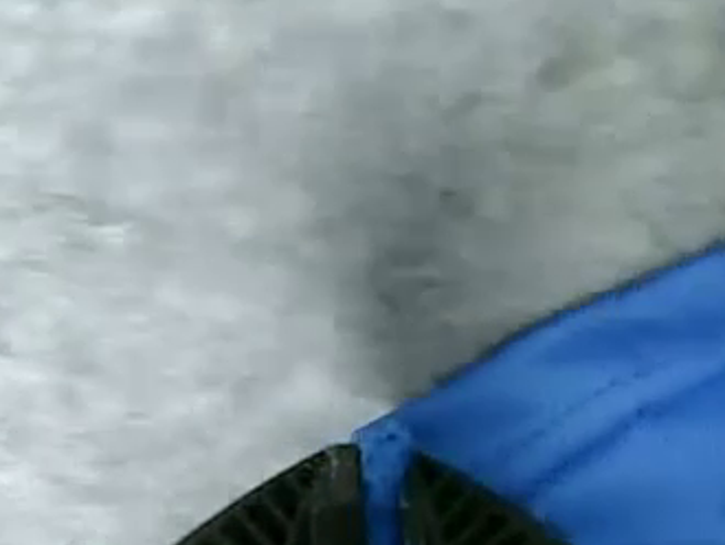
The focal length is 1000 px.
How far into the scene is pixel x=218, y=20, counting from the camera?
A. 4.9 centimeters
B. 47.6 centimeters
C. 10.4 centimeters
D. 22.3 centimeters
C
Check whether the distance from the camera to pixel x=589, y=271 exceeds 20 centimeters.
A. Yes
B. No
B
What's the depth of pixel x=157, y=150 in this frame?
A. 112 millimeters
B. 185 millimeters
A
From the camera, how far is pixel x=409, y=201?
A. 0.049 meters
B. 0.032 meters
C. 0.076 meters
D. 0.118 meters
D
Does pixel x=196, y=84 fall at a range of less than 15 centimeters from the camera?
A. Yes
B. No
A
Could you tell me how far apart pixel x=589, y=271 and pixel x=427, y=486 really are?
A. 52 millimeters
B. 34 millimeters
B
